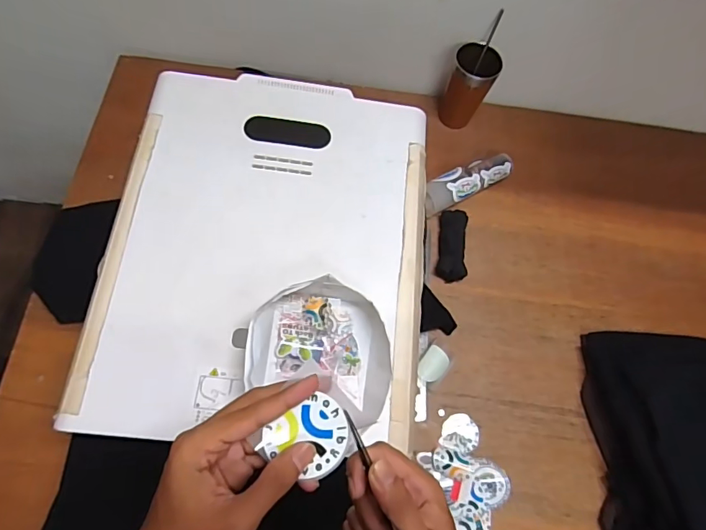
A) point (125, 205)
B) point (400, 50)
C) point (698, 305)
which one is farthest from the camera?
point (400, 50)

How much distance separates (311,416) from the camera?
328 mm

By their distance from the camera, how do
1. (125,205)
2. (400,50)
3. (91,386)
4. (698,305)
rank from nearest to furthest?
1. (91,386)
2. (125,205)
3. (698,305)
4. (400,50)

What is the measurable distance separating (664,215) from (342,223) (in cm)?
65.5

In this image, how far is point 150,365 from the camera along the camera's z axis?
541mm

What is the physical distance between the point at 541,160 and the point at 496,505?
62.5 centimetres

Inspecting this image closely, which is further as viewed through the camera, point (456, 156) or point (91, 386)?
point (456, 156)

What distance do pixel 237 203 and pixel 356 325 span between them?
22.8 cm

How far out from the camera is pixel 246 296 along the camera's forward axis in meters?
0.585

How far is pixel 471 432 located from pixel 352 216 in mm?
377

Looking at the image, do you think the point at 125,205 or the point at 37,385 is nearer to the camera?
the point at 125,205

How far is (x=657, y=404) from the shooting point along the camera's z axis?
655 millimetres

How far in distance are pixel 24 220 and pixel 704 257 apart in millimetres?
1906

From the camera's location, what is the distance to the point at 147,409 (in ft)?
1.706

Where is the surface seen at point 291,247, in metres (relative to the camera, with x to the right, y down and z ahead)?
(-0.081, -0.023, 0.613)

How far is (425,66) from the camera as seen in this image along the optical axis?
3.121 ft

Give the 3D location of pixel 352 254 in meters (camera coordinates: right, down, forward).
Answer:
(-0.001, -0.014, 0.615)

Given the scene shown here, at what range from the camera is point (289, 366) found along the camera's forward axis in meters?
0.542

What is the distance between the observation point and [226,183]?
0.632m

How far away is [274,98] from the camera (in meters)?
0.689

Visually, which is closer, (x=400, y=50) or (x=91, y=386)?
(x=91, y=386)

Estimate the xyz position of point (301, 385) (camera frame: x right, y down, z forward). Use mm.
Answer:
(-35, 83, 320)

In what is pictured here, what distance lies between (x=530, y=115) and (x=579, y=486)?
67.9 cm
